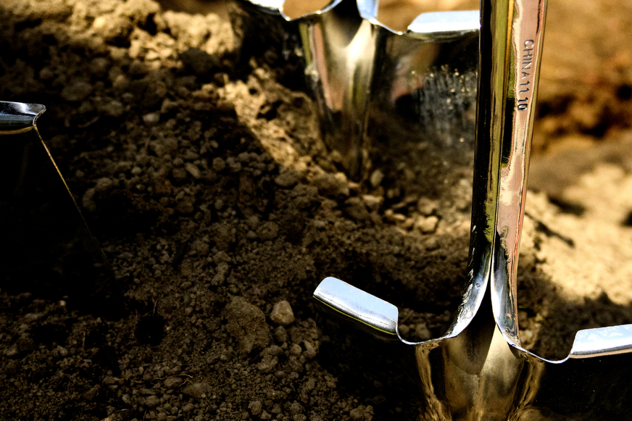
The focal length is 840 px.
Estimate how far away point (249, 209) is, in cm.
68.7
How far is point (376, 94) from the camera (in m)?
0.73
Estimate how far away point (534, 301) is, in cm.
68.3
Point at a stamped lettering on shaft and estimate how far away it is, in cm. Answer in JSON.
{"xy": [525, 76], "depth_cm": 51.7}
